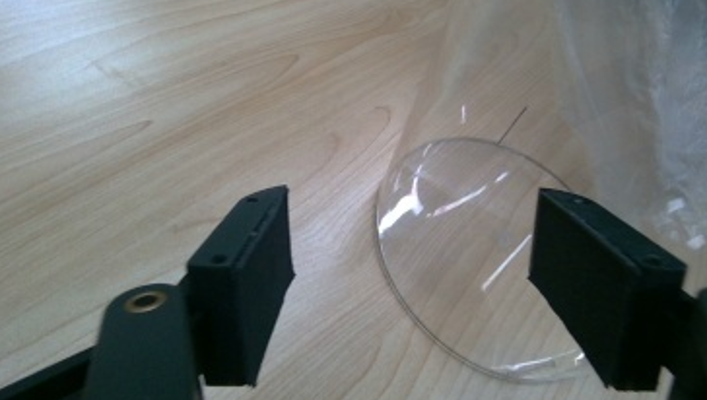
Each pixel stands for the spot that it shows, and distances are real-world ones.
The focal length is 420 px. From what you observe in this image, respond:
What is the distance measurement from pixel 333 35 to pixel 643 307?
0.26 m

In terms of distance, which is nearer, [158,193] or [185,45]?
[158,193]

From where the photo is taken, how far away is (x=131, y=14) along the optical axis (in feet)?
0.82

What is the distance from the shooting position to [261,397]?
158 millimetres

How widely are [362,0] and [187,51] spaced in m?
0.14

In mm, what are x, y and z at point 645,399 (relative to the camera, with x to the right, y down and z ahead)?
(139, 95, 194)

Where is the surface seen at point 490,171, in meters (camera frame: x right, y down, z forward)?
(0.082, -0.017, 0.249)

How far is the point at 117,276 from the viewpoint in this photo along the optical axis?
16.9cm

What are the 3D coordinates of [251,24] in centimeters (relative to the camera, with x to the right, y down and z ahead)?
(-6.5, -11.3, 27.1)

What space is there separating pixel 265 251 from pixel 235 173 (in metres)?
0.13

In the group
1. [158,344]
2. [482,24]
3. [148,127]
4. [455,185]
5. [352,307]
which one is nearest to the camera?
[158,344]

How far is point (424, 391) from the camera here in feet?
0.56

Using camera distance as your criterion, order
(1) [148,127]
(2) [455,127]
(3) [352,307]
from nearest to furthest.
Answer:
1. (3) [352,307]
2. (1) [148,127]
3. (2) [455,127]

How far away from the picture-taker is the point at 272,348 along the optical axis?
0.552 ft

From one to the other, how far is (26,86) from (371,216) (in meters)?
0.18

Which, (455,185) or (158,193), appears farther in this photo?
(455,185)

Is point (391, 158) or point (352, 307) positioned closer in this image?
point (352, 307)

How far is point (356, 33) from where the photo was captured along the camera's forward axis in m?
0.29

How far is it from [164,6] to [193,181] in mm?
131

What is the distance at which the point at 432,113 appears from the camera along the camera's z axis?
26.6cm

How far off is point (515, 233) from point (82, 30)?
0.858 feet

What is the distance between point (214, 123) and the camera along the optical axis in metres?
0.22

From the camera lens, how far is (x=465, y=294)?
20.1cm
